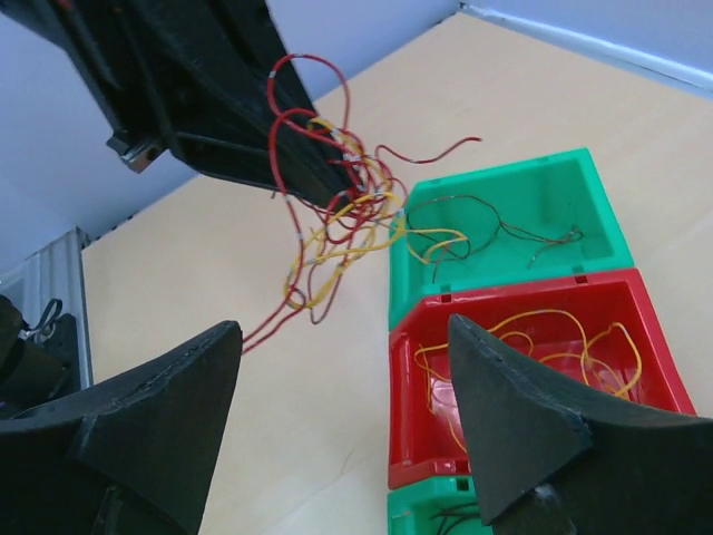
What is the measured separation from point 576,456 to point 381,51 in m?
0.79

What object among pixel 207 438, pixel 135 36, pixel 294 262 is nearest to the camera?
pixel 207 438

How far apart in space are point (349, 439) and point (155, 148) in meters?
0.26

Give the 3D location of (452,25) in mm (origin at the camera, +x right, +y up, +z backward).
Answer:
(151, 393, -699)

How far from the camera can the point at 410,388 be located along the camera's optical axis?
0.32 metres

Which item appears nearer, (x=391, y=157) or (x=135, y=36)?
(x=135, y=36)

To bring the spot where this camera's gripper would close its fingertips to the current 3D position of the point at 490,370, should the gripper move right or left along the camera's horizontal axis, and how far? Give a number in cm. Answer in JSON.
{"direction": "right", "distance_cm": 3.5}

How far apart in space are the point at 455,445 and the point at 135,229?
21.46 inches

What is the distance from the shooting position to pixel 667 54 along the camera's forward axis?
493mm

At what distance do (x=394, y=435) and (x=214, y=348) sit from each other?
0.21 meters

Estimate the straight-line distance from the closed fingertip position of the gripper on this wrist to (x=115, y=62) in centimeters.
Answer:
12.5

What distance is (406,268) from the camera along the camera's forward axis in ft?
1.26

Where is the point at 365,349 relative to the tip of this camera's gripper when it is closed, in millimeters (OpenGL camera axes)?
(12, -52, -251)

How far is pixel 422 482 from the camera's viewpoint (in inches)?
10.06

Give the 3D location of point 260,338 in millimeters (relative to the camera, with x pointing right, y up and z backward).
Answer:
(-100, -68, -446)

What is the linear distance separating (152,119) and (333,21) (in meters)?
0.58

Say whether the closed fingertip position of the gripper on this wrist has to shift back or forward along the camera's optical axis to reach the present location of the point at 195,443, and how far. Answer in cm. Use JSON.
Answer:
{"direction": "back", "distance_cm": 4.2}

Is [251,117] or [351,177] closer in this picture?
[251,117]

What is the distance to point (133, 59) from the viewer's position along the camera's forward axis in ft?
0.53

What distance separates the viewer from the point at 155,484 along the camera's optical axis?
8.6 cm

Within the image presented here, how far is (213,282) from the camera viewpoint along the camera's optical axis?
1.698 ft

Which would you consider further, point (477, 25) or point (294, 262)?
point (477, 25)

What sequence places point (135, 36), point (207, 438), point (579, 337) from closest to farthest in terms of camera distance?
point (207, 438), point (135, 36), point (579, 337)

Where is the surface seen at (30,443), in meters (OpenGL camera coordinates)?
(-0.041, -0.022, -0.054)

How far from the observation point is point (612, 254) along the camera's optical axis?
296 mm

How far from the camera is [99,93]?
172 mm

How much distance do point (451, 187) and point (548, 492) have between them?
0.34 meters
